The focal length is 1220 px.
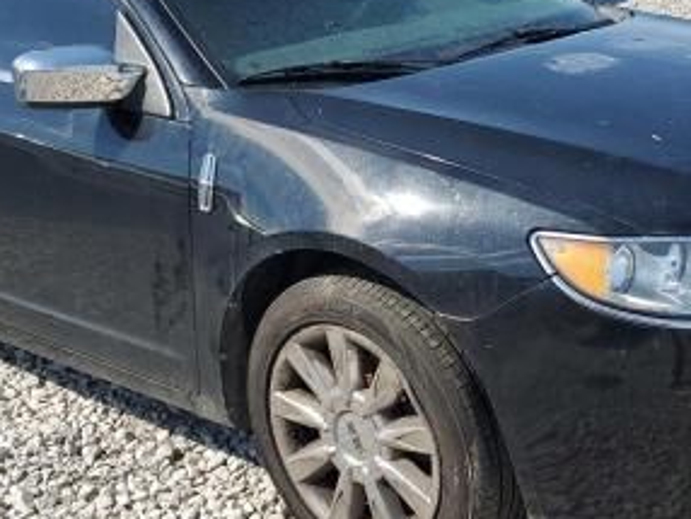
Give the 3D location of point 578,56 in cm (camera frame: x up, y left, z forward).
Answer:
(55, -63, 328)

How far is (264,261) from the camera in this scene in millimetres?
2896

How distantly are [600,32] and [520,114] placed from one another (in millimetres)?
951

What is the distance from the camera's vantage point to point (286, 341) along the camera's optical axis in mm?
2921

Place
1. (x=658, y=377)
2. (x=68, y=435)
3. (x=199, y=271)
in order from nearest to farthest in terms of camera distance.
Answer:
(x=658, y=377) → (x=199, y=271) → (x=68, y=435)

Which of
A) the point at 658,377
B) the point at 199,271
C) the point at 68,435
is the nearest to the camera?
the point at 658,377

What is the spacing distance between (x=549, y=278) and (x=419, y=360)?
14.1 inches

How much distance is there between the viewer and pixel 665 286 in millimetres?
2388

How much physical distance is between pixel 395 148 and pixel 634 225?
1.90 feet

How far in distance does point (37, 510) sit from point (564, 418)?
169cm

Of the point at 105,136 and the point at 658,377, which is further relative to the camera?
the point at 105,136

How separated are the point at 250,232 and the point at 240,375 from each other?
0.42 m

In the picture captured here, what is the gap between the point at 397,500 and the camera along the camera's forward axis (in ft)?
9.38

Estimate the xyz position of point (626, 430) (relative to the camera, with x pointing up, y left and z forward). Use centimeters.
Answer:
(-34, -56, 243)

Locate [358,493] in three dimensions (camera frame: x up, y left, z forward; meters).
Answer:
(-0.56, -0.03, 2.93)

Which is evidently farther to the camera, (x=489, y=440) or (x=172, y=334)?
(x=172, y=334)

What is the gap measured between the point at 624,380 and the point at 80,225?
1633mm

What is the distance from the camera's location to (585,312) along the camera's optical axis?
2.40 metres

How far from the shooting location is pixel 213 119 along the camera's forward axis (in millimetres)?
3022

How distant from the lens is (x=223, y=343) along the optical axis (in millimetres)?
3084

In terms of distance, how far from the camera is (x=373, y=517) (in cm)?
292

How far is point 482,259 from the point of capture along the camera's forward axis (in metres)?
2.51

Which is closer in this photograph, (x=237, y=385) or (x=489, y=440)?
(x=489, y=440)
